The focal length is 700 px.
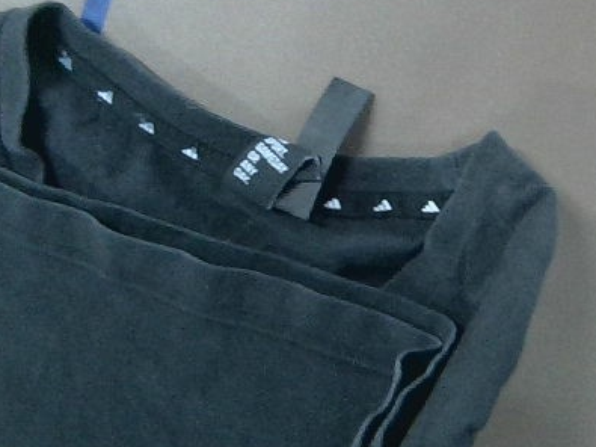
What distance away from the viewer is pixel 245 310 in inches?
10.71

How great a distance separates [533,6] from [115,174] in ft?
0.565

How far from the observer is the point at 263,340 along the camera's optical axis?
0.897ft

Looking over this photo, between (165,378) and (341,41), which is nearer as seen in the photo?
(341,41)

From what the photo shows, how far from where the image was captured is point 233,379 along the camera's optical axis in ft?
0.913

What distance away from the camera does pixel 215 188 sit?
0.270 meters

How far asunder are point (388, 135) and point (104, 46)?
0.115 metres

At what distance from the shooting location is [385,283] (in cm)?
26.5

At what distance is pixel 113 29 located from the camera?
0.903 feet

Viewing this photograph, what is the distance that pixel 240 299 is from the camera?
0.890ft

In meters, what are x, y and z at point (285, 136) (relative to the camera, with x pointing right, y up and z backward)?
(-0.005, 0.034, -0.269)

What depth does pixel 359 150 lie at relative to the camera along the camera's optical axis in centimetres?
26.5

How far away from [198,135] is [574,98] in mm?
142

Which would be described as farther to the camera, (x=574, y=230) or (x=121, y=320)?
(x=121, y=320)

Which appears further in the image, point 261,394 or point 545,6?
point 261,394

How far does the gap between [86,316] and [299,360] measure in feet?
0.286

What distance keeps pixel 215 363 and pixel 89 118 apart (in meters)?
0.108

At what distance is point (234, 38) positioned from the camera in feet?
0.879

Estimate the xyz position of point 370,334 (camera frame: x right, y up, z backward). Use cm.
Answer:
(2.7, -4.1, -26.2)

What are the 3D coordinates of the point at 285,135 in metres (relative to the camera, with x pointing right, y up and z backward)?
(-0.005, 0.034, -0.269)

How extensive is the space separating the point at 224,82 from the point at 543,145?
0.124 metres
